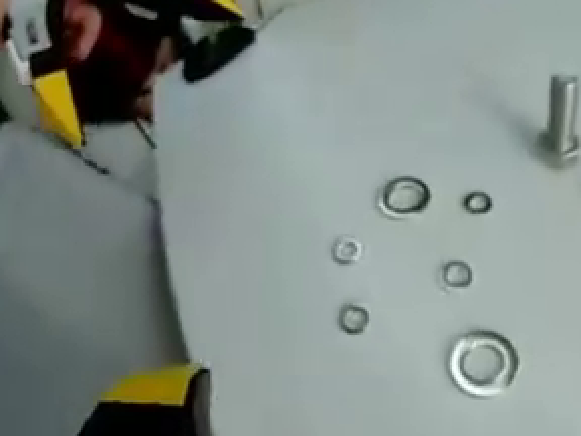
How far are the large washer seen at (481, 360) and the point at (291, 194) from each other? Answer in inches.
Answer: A string stretched from the large washer seen at (481, 360) to the point at (291, 194) would measure 7.1 in.
What depth would a depth sensor at the camera report for the large washer seen at (481, 360)? Answer in inches.
Answer: The camera is separated from the large washer seen at (481, 360) by 7.6 in.
please estimate depth for the point at (291, 39)
Answer in inches.
Answer: The range from the camera to the point at (291, 39) is 19.7 in.
Could you estimate how far the point at (388, 114) is from the camera? Answer in inches.
Answer: The range from the camera to the point at (388, 114) is 13.4 in.
What's the camera's distance to the point at (394, 156)? Answer in inches.
Answer: Relative to the camera, the point at (394, 156) sits at a depth of 12.1 in.
Need depth of the point at (291, 194) from the camera. Answer in inches.
Answer: The point at (291, 194) has a depth from the camera of 12.6 in.
depth of the point at (281, 132)
Answer in inches.
Answer: In camera coordinates, the point at (281, 132) has a depth of 14.8 in.
